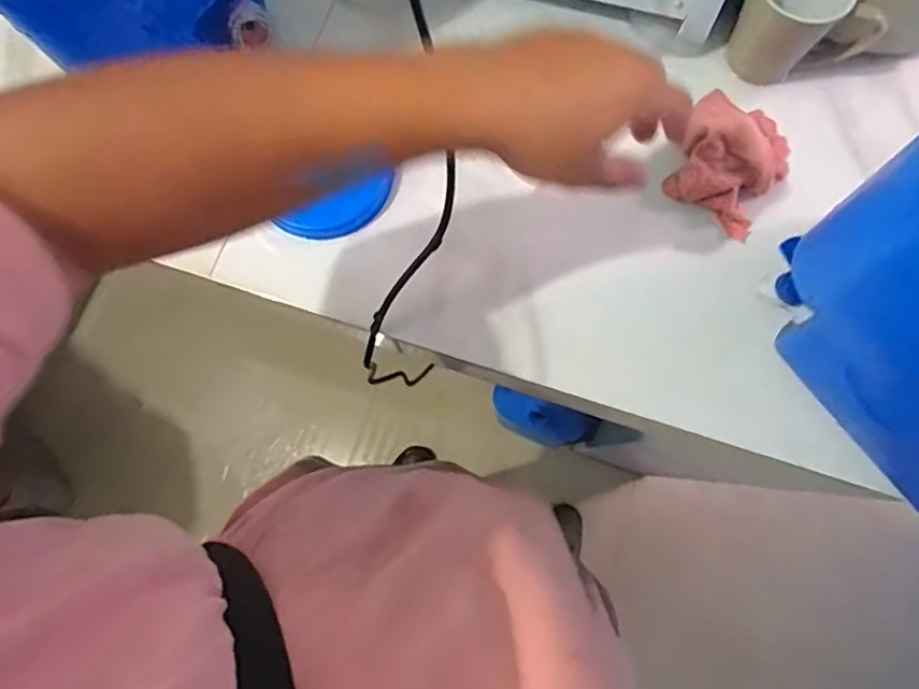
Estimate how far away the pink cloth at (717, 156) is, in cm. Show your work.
Edge pixels: (760, 111), (697, 207)
Actual size: about 9.9 cm
Size in the image = sqrt((760 - 697)^2 + (207 - 111)^2) = 115 px
Focal length: about 620 px
Depth = focal length * actual size / size in the image = 620 * 9.9 / 115 = 53.4 cm
